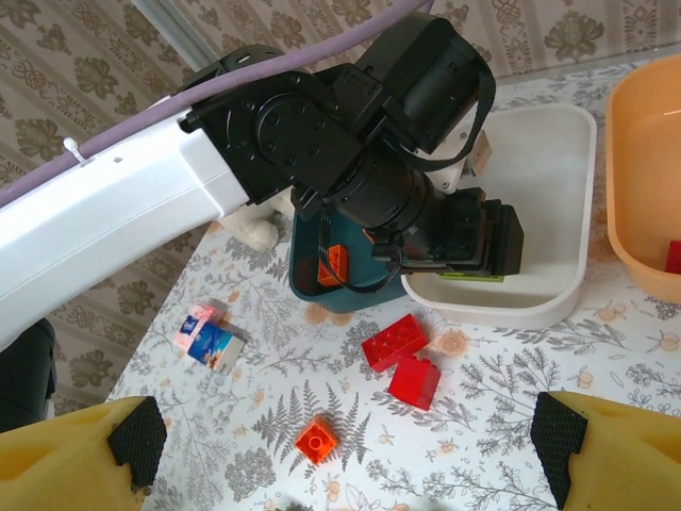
The spot at pixel (402, 150) is how far from the camera? Reply in plain English.
Depth: 26.3 centimeters.
How far does the camera sit from the spot at pixel (454, 159)? Reply in plain English.
It's roughly 28.7 centimeters from the lens.
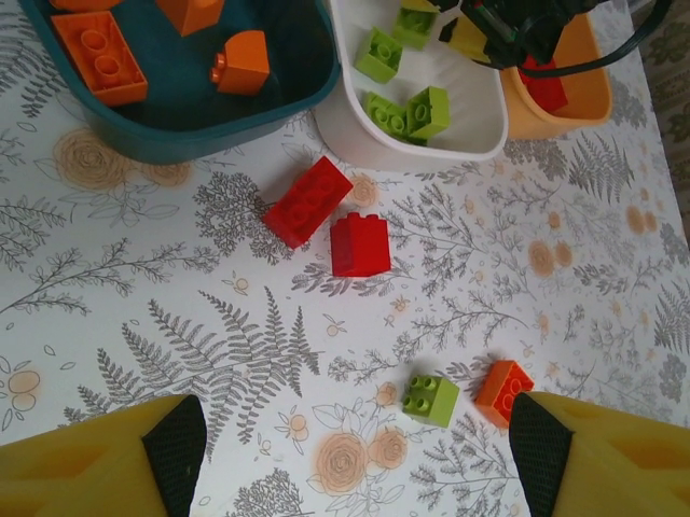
The spot at pixel (390, 171) is how far from the camera? Reply in plain English.
Depth: 35.9 centimeters.
How far does the camera sit from the spot at pixel (252, 167)? Reply in plain English.
It's roughly 30.0 centimeters from the lens.
